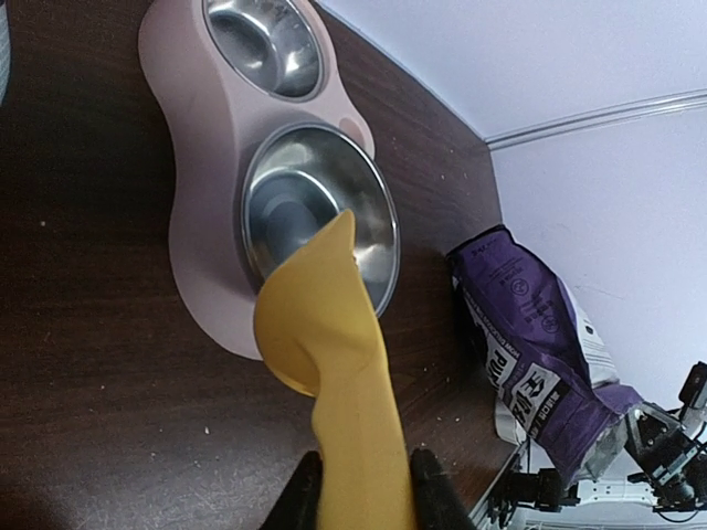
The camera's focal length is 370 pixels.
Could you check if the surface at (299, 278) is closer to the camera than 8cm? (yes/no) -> No
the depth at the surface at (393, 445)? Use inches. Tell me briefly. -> From where the picture was taken, the surface at (393, 445) is about 3in away.
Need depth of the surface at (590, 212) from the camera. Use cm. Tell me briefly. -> The surface at (590, 212) lies at roughly 74cm from the camera.
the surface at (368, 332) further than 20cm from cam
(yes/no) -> No
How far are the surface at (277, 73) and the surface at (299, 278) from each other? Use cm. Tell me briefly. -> The distance of the surface at (277, 73) from the surface at (299, 278) is about 22cm.
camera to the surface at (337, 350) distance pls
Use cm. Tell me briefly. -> The estimated depth of the surface at (337, 350) from the camera is 11cm.
